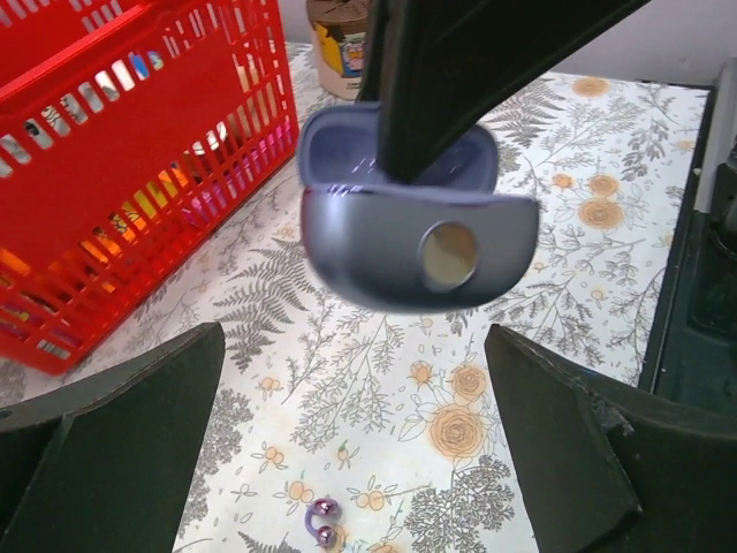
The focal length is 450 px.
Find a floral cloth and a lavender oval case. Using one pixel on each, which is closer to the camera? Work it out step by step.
Floral cloth: pixel (362, 408), depth ~ 36.6 cm
Lavender oval case: pixel (372, 229), depth ~ 9.8 cm
Depths: 9.8 < 36.6
Closer to the camera: lavender oval case
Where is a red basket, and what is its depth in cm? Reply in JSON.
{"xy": [150, 114], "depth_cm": 38.0}
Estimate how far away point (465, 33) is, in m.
0.11
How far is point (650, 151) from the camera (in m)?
0.48
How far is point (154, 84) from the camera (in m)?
0.37
